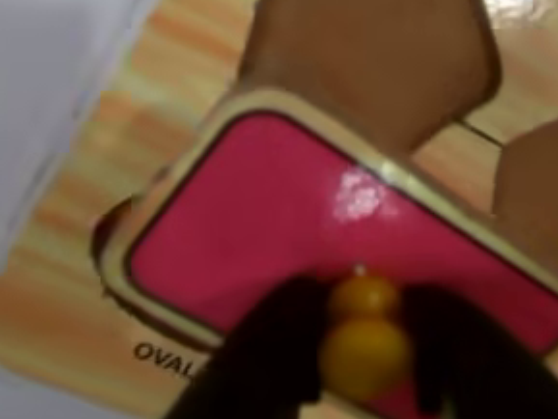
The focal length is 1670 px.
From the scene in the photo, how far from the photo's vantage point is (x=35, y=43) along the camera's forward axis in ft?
1.330

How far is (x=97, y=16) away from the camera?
404mm

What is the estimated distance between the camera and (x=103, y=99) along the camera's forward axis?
0.412 m

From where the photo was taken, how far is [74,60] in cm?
40.8

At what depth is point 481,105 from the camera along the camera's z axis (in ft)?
1.408

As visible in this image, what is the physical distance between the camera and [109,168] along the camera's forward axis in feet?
1.388
